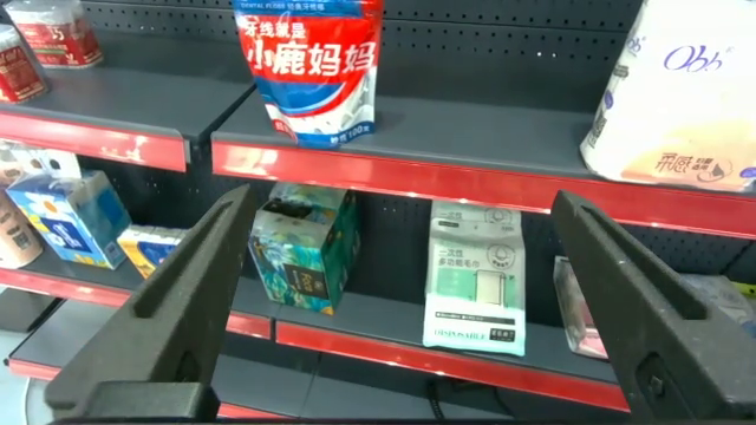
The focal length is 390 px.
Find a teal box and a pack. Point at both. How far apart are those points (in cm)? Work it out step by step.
Teal box: pixel (72, 208), depth ≈ 63.0 cm
Pack: pixel (311, 39), depth ≈ 35.8 cm
Gap in the image plane ≈ 45.9 cm
Depth gap = 63.0 - 35.8 = 27.2 cm
Total distance = √(gap in the image plane² + depth gap²) = √(45.9² + 27.2²) = 53.4 cm
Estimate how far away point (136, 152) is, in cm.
43.9
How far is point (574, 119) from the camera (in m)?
0.466
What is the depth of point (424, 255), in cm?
79.7
